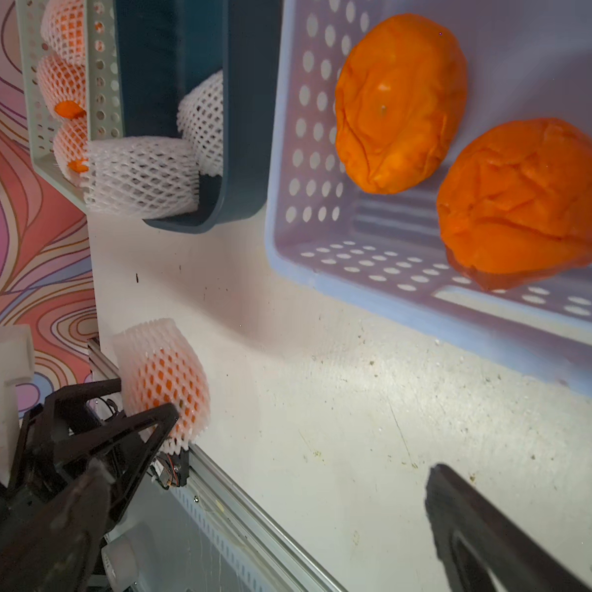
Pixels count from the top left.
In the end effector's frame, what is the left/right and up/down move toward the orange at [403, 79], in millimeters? It's 62 mm to the right and 104 mm up in the gripper's frame.
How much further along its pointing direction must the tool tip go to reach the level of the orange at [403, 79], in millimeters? Looks like 124 mm.
